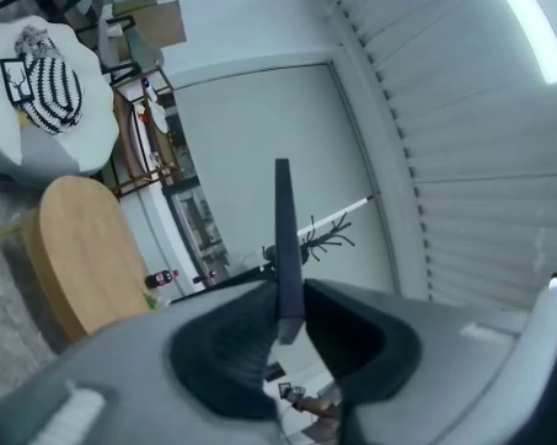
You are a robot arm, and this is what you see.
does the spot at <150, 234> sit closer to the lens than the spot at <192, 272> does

Yes.

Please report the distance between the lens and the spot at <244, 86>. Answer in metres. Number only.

1.5

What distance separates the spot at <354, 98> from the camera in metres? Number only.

1.7

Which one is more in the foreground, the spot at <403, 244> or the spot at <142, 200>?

spot at <142, 200>

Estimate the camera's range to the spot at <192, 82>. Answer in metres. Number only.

1.3

